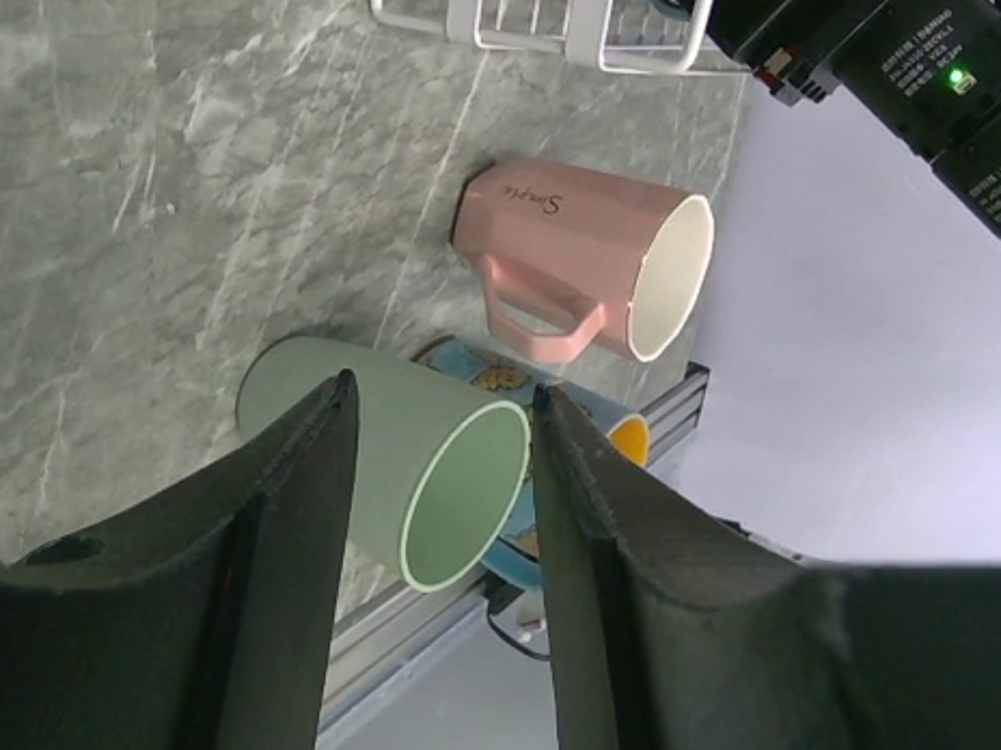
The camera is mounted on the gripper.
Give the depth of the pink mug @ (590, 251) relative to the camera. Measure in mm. About 375 mm.
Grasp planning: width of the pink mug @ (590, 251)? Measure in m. About 0.127 m.
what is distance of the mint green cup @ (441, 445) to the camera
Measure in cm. About 28.9 cm.
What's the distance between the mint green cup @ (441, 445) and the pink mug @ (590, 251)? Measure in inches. About 5.0 in.
